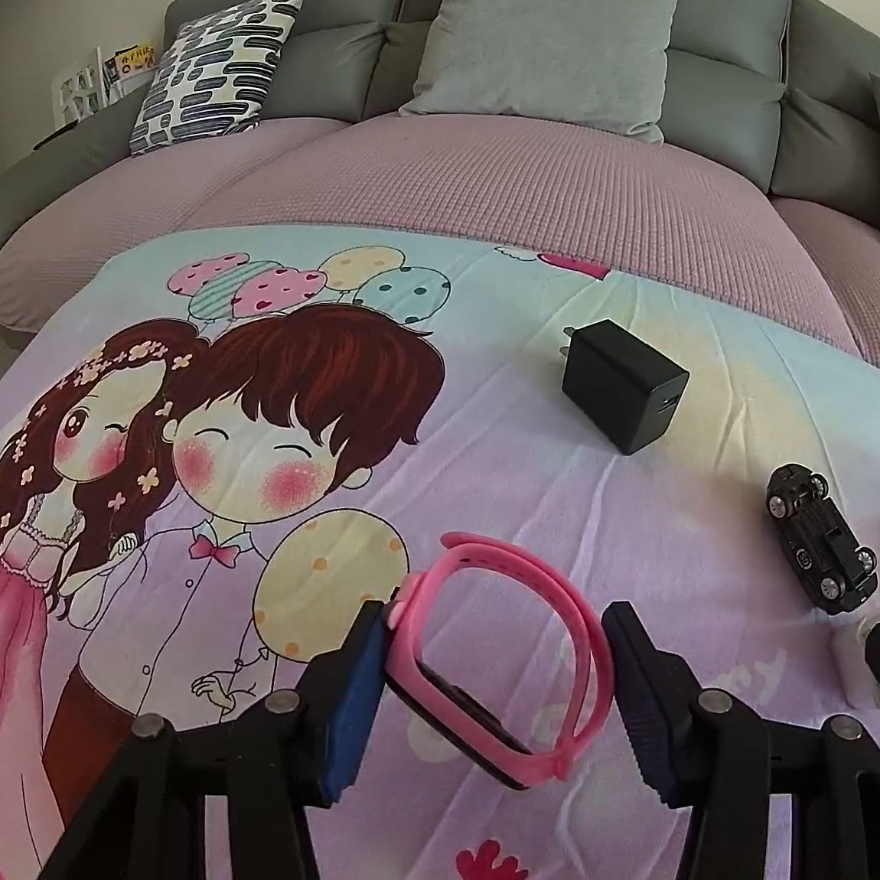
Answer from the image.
From the viewpoint of someone looking back toward the camera, is the black charger cube at 629,388 right of the pink watch?
A) no
B) yes
Answer: A
Sorting the image centre and the black toy car by x ascending, which comes first, the object or the centre?
A) the centre
B) the object
Answer: A
Does reaching the pink watch with the camera take a longer move than reaching the black charger cube at 629,388?
A) no
B) yes
Answer: A
If the pink watch got shoved away from the black charger cube at 629,388, would it move to the right from the camera's view?
A) no
B) yes
Answer: A
Is the sign of range_to(the pink watch) minus range_to(the black charger cube at 629,388) negative or positive?
A) negative
B) positive
Answer: A
Rejecting the object shown lower in the frame, which of the pink watch or the black toy car would be chosen?
A) the black toy car
B) the pink watch
Answer: A
